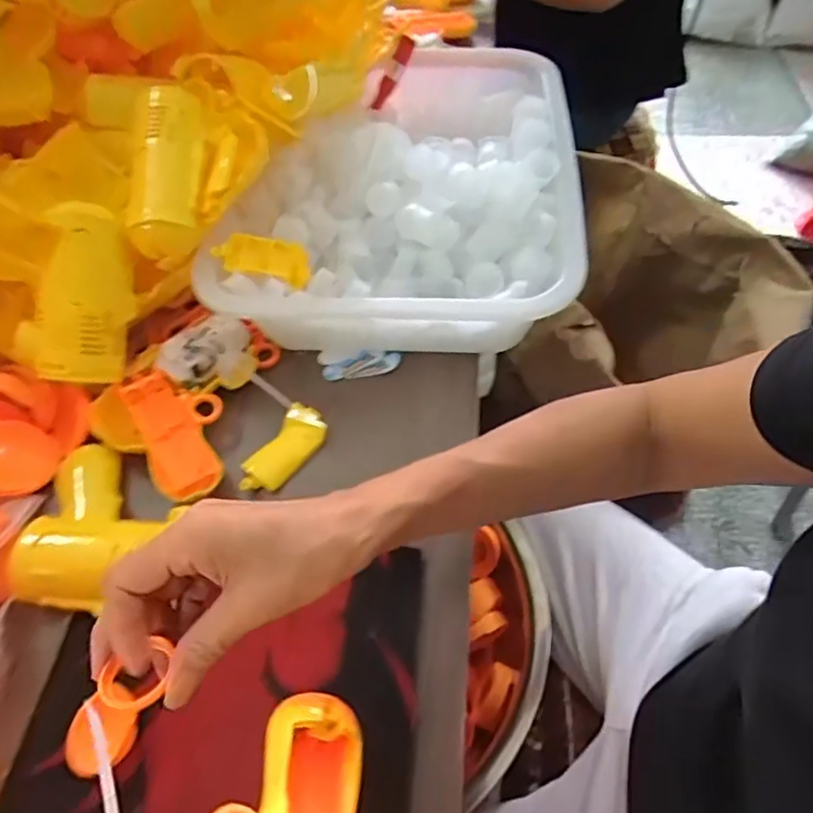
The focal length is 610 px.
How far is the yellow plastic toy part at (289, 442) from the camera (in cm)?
46.8
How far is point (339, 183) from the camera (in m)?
0.520
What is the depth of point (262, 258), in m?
0.478
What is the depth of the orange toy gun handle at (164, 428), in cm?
46.3
